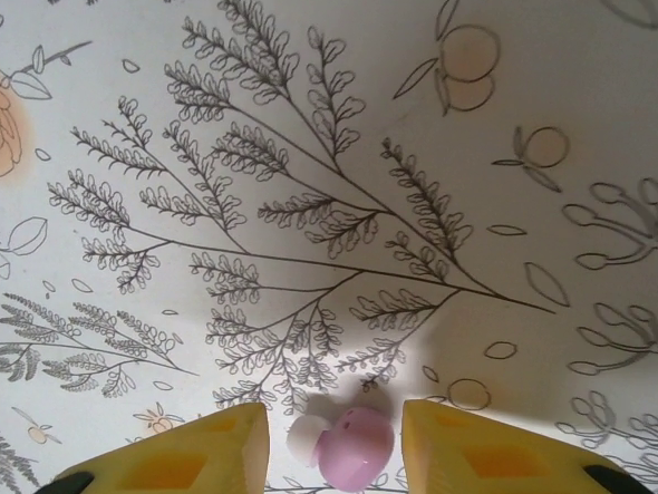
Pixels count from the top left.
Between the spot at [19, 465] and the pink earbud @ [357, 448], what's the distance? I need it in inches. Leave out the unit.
6.3
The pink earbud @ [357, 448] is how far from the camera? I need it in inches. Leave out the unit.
3.8
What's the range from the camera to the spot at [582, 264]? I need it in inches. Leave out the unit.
3.1
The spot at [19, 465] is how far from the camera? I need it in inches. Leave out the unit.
6.9
